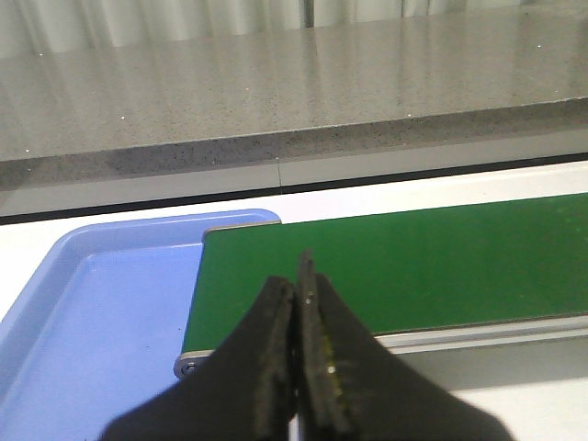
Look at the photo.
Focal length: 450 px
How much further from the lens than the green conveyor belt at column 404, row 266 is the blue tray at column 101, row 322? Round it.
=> 7 cm
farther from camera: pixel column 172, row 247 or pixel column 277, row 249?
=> Pixel column 172, row 247
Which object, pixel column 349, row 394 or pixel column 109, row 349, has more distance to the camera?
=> Pixel column 109, row 349
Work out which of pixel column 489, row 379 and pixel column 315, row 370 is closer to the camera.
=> Pixel column 315, row 370
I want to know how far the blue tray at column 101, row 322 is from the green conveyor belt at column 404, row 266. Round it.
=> 30 cm
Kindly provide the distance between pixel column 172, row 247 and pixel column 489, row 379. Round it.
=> 36 cm
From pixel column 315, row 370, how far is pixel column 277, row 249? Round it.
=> 34 cm
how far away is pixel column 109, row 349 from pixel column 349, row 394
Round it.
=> 41 cm
